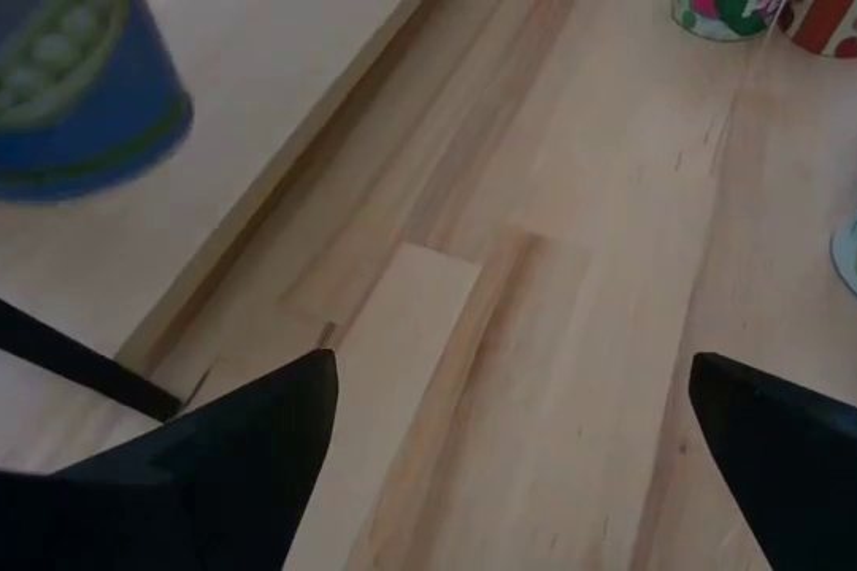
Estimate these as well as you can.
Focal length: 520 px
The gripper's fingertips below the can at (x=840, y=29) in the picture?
yes
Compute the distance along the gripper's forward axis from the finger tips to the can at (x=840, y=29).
about 22.8 centimetres
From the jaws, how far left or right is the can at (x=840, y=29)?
19.6 centimetres to the right
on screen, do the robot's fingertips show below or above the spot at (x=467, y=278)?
below
